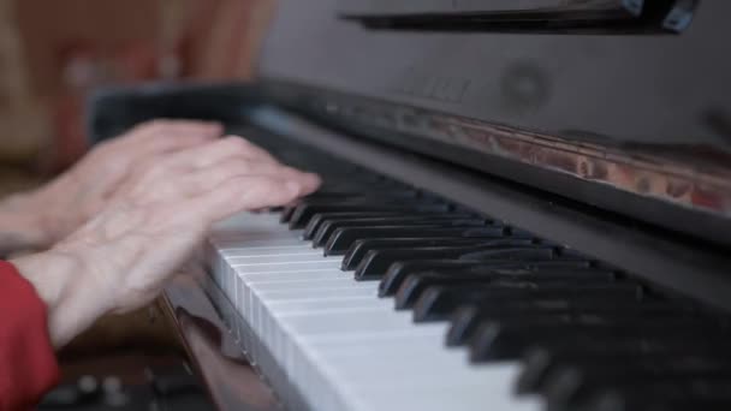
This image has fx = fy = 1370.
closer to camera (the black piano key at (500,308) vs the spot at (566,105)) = The black piano key at (500,308)
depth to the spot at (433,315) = 428mm
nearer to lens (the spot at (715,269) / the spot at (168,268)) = The spot at (715,269)
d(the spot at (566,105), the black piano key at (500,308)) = 109mm
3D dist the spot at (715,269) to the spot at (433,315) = 89mm
